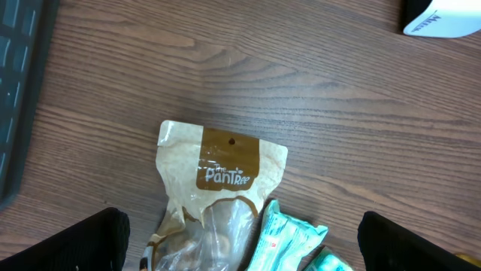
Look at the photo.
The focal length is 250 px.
<question>Would moving the gripper right in the camera's view bring it closer to the teal wrapper @ x=289, y=238?</question>
<answer>yes</answer>
<question>A scan reads the image's pixels row by row starting from the top. Which does it reach first, the pantree pouch @ x=221, y=166 or the teal wrapper @ x=289, y=238?</question>
<answer>the pantree pouch</answer>
